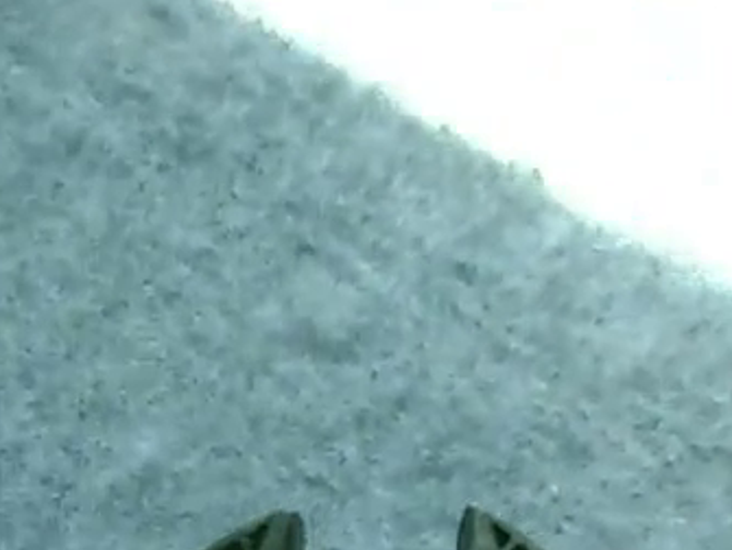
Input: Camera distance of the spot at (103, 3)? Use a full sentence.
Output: Seen from the camera, the spot at (103, 3) lies at a depth of 19.7 centimeters.
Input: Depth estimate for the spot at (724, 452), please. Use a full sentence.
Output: Measured from the camera, the spot at (724, 452) is 15.7 centimeters away.
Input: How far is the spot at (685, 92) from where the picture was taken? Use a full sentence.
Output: The spot at (685, 92) sits 17.0 centimeters from the camera.
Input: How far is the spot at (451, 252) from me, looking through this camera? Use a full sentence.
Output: The spot at (451, 252) is at a depth of 17.3 centimeters.
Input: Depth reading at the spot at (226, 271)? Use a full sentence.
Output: The depth of the spot at (226, 271) is 18.1 centimeters.
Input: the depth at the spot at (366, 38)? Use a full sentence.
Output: Measured from the camera, the spot at (366, 38) is 18.4 centimeters away.
